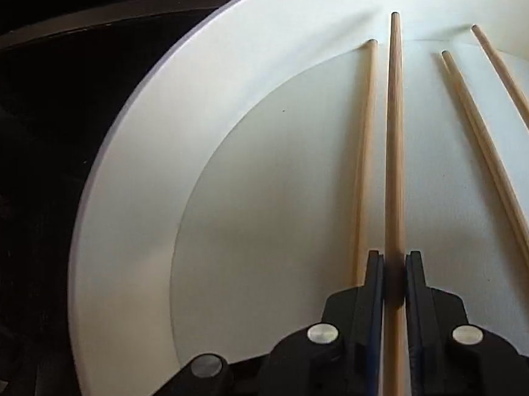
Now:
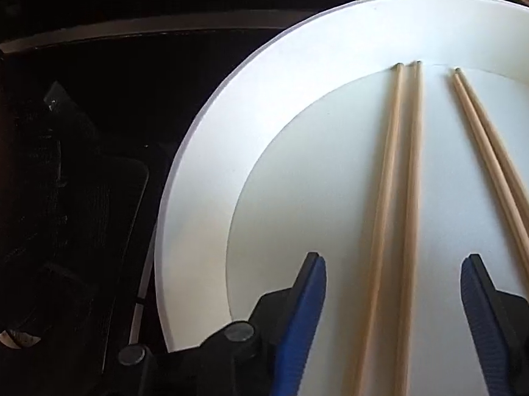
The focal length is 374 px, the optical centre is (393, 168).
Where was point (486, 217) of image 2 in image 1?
[484, 226]
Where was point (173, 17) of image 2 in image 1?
[126, 1]
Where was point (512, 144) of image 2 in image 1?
[515, 131]
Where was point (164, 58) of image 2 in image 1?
[115, 48]
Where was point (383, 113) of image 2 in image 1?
[354, 98]
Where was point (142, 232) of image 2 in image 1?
hidden
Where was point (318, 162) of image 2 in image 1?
[276, 165]
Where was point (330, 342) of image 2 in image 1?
hidden
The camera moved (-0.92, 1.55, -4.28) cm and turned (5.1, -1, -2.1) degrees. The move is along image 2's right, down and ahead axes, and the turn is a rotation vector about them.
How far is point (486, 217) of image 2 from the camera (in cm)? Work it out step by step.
Same point in image 1: (484, 226)
Lens distortion: small
Without the rotation = (484, 226) rotated by (-5.1, 1, 2.1) degrees = (490, 265)
Disparity in y = 265 - 217 = 48 px
Pixels from centre = 265 - 168 = 97 px
Depth = (focal length * move down - pixels from centre * move ahead) / disparity = (374 * 1.55 - 97 * (-4.28)) / 48 = (579.7 - (-415.16)) / 48 = 994.86 / 48 = 20.7 cm
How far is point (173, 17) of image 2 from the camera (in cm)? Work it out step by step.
Same point in image 1: (126, 1)
Lens distortion: too large to triangulate
Estimated depth ≈ 30.0 cm
